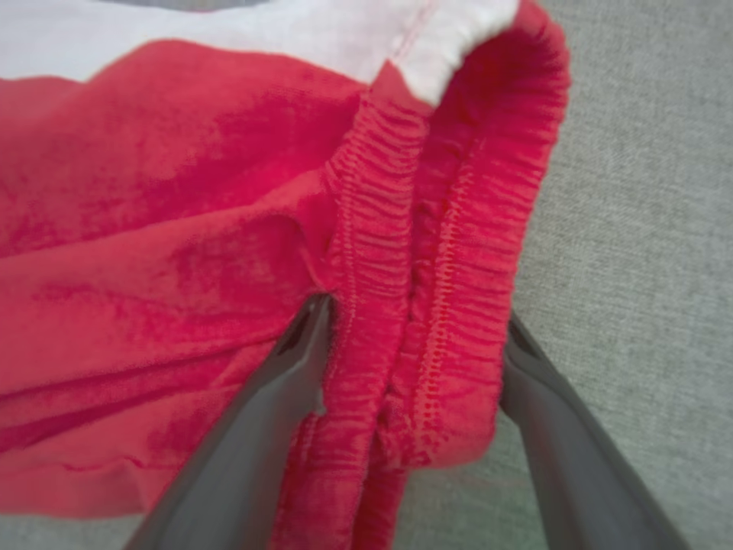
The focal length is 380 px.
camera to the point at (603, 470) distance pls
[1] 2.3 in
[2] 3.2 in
1
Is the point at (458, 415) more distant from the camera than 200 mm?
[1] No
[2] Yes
1
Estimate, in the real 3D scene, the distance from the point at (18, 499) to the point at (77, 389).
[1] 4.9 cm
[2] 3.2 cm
2
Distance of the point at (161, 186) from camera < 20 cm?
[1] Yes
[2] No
1
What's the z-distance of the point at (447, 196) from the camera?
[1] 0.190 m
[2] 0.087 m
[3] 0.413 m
2
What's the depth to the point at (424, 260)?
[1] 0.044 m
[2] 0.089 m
2
